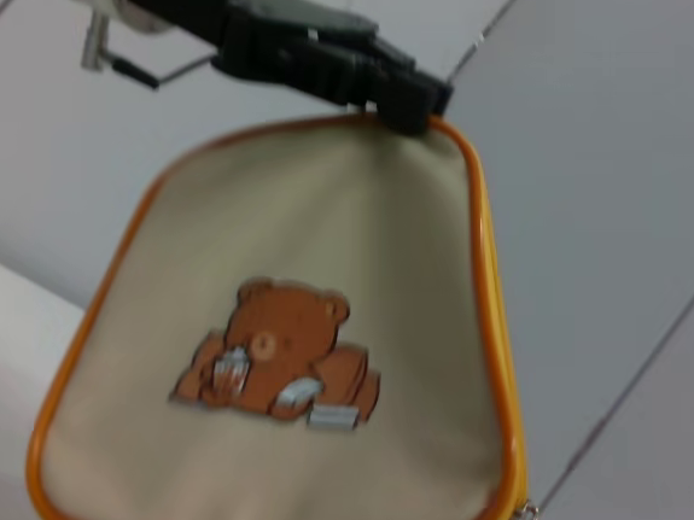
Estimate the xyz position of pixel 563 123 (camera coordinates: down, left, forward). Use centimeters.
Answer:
(-15.4, -24.4, 83.0)

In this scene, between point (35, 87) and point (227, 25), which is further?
point (35, 87)

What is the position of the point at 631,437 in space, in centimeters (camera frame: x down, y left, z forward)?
(17.0, -27.3, 70.6)

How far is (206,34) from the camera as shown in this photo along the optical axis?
0.244 m

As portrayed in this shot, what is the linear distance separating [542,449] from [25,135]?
576mm

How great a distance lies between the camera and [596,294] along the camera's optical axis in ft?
2.503

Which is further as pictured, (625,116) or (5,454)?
(625,116)

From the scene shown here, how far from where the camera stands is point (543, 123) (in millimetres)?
838

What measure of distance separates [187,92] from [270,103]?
0.300 ft

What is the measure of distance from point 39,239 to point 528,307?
1.636 feet

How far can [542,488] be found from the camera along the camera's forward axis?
72.7cm

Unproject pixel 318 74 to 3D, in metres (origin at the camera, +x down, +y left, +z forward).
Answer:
(-0.058, 0.009, 0.227)

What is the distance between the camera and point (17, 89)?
64.7 cm

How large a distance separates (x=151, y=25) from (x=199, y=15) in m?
0.046

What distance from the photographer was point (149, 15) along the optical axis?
0.904 ft

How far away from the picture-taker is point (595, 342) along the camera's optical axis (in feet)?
2.459

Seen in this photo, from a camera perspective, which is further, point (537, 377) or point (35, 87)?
point (537, 377)

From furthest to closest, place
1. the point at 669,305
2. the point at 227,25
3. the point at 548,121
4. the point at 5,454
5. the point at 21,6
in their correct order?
the point at 548,121 > the point at 669,305 > the point at 21,6 > the point at 5,454 > the point at 227,25

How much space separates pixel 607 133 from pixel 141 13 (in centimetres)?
64.7

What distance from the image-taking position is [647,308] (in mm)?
741

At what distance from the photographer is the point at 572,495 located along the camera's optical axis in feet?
2.330

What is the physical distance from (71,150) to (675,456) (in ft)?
2.073

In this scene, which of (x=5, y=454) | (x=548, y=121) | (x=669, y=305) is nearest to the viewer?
(x=5, y=454)
